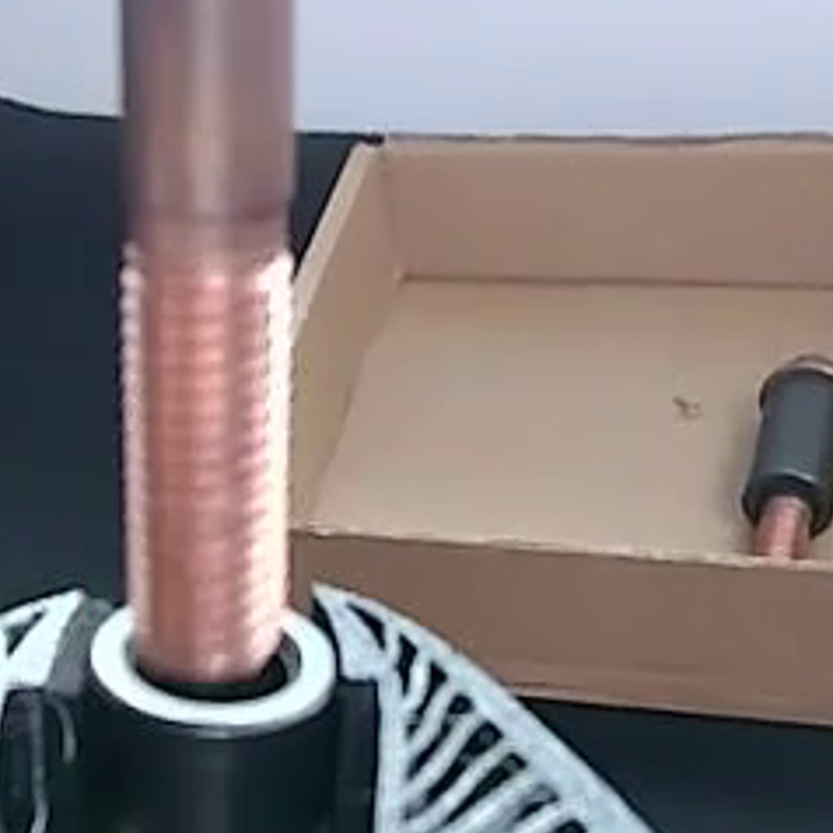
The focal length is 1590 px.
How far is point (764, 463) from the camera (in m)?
0.320
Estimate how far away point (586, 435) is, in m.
0.361
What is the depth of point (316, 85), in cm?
49.6
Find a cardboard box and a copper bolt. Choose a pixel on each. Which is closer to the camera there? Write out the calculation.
Cardboard box: at (544, 323), depth ≈ 40.0 cm
Copper bolt: at (201, 474), depth ≈ 11.0 cm
Depths: 11.0 < 40.0
Answer: copper bolt
